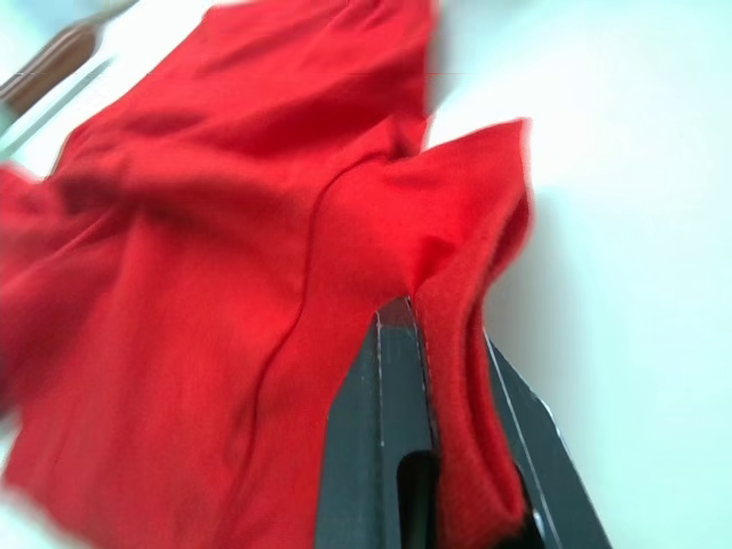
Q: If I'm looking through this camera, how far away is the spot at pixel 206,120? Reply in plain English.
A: From the lens, the spot at pixel 206,120 is about 0.225m away.
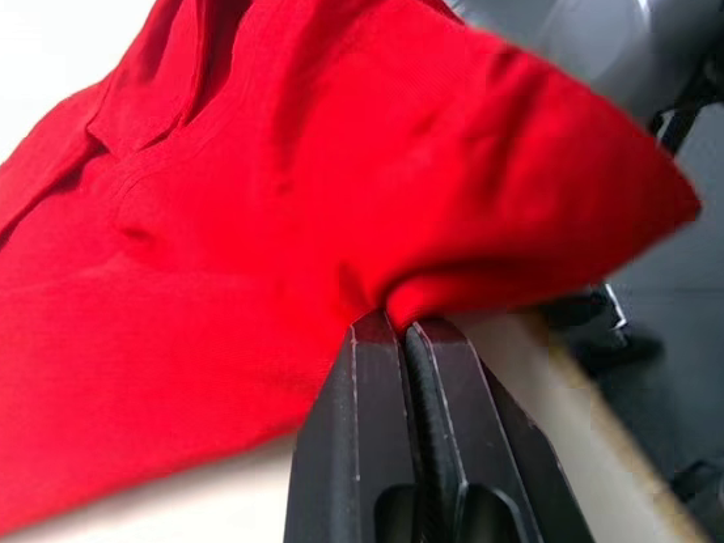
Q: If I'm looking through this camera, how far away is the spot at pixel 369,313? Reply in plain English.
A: From the lens, the spot at pixel 369,313 is about 0.086m away.
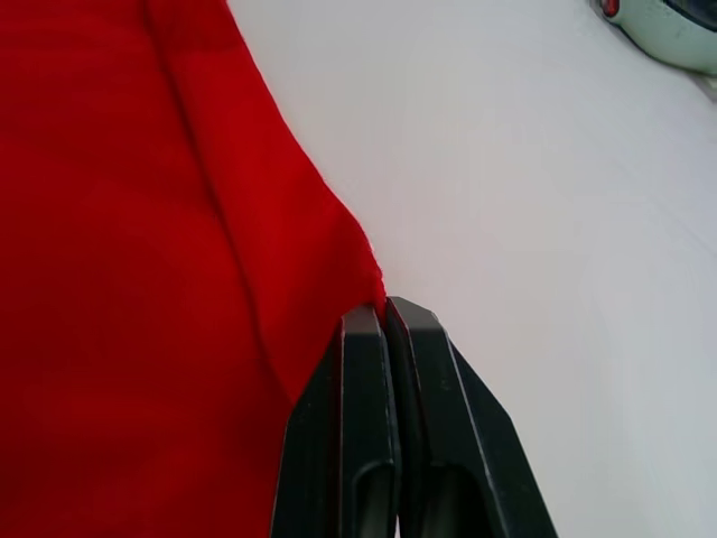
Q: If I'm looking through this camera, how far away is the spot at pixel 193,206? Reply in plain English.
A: From the lens, the spot at pixel 193,206 is about 0.156m away.
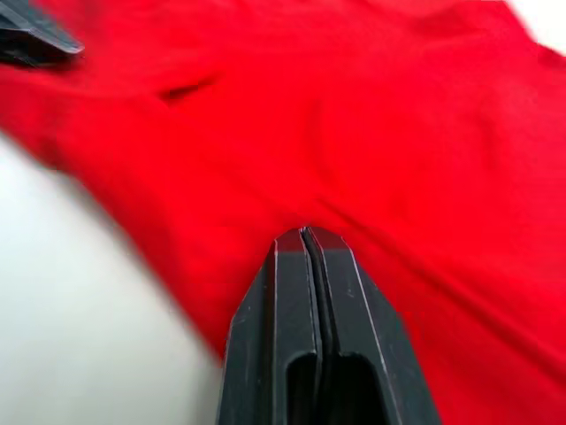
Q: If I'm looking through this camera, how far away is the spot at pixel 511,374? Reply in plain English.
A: From the lens, the spot at pixel 511,374 is about 0.074m away.
